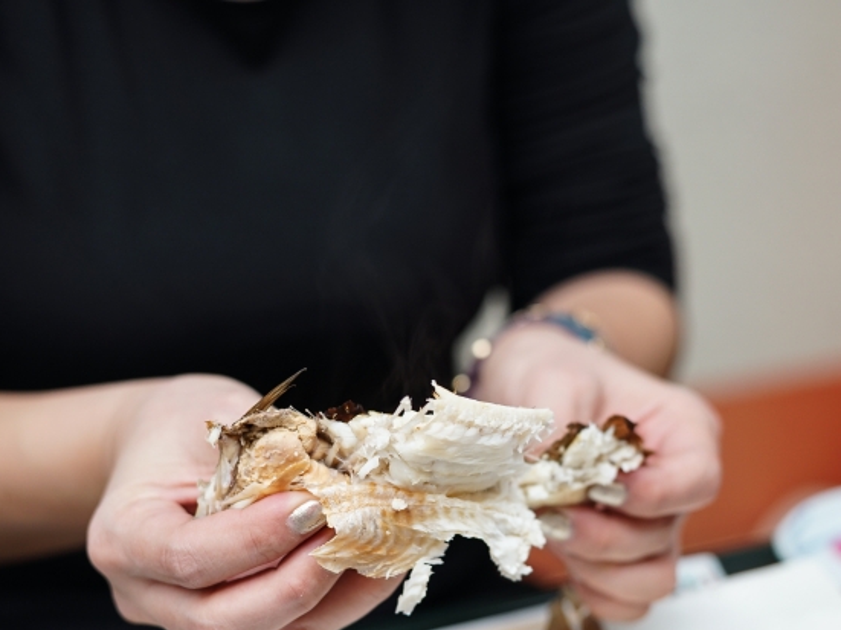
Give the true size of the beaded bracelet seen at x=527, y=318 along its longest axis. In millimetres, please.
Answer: 65 mm
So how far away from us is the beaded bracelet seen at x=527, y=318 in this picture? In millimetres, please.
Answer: 692 mm
